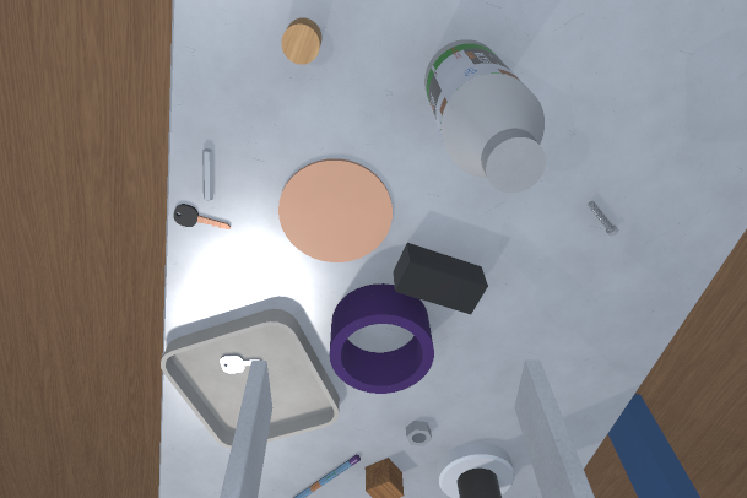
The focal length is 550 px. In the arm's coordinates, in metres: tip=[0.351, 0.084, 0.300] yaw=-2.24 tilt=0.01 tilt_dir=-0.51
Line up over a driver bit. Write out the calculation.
Driver bit: pixel (207, 173)
Where the gripper would land: (371, 82)
Error right in the picture ≈ -0.133 m
Error up in the picture ≈ -0.072 m
Picture right, in the arm's axes = (cos(yaw), sin(yaw)) = (cos(-2.24), sin(-2.24)) = (-0.620, -0.784)
Picture up, in the arm's axes = (-sin(yaw), cos(yaw)) = (0.784, -0.620)
Move = error right × picture right + error up × picture up = -0.133 × (-0.620, -0.784) + (-0.072) × (0.784, -0.620) = (0.026, 0.149) m
Goal = tip + move = (0.351, 0.084) + (0.026, 0.149) = (0.377, 0.233) m
Length of the move = √(0.026² + 0.149²) = 0.151 m
Lined up to begin with (within 0.02 m)? 0.151 ≥ 0.02, so no
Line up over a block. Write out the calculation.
Block: pixel (439, 279)
Where the gripper would land: (371, 82)
Error right in the picture ≈ 0.061 m
Error up in the picture ≈ -0.158 m
Picture right, in the arm's axes = (cos(yaw), sin(yaw)) = (cos(-2.24), sin(-2.24)) = (-0.620, -0.784)
Picture up, in the arm's axes = (-sin(yaw), cos(yaw)) = (0.784, -0.620)
Move = error right × picture right + error up × picture up = 0.061 × (-0.620, -0.784) + (-0.158) × (0.784, -0.620) = (-0.162, 0.050) m
Goal = tip + move = (0.351, 0.084) + (-0.162, 0.050) = (0.189, 0.134) m
Length of the move = √((-0.162)² + 0.050²) = 0.170 m
Lined up to begin with (within 0.02 m)? 0.170 ≥ 0.02, so no
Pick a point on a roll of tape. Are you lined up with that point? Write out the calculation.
Roll of tape: pixel (380, 364)
Where the gripper would land: (371, 82)
Error right in the picture ≈ 0.014 m
Error up in the picture ≈ -0.272 m
Picture right, in the arm's axes = (cos(yaw), sin(yaw)) = (cos(-2.24), sin(-2.24)) = (-0.620, -0.784)
Picture up, in the arm's axes = (-sin(yaw), cos(yaw)) = (0.784, -0.620)
Move = error right × picture right + error up × picture up = 0.014 × (-0.620, -0.784) + (-0.272) × (0.784, -0.620) = (-0.222, 0.158) m
Goal = tip + move = (0.351, 0.084) + (-0.222, 0.158) = (0.129, 0.242) m
Length of the move = √((-0.222)² + 0.158²) = 0.272 m
Lined up (within 0.02 m)? 0.272 ≥ 0.02, so no
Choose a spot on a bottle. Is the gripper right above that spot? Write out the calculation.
Bottle: pixel (486, 115)
Where the gripper would land: (371, 82)
Error right in the picture ≈ 0.058 m
Error up in the picture ≈ 0.018 m (as if seen from straight overhead; perspective puts the point's pixel below the landing spot)
Picture right, in the arm's axes = (cos(yaw), sin(yaw)) = (cos(-2.24), sin(-2.24)) = (-0.620, -0.784)
Picture up, in the arm's axes = (-sin(yaw), cos(yaw)) = (0.784, -0.620)
Move = error right × picture right + error up × picture up = 0.058 × (-0.620, -0.784) + 0.018 × (0.784, -0.620) = (-0.022, -0.057) m
Goal = tip + move = (0.351, 0.084) + (-0.022, -0.057) = (0.329, 0.027) m
Length of the move = √((-0.022)² + (-0.057)²) = 0.061 m
Lined up (within 0.02 m)? 0.061 ≥ 0.02, so no
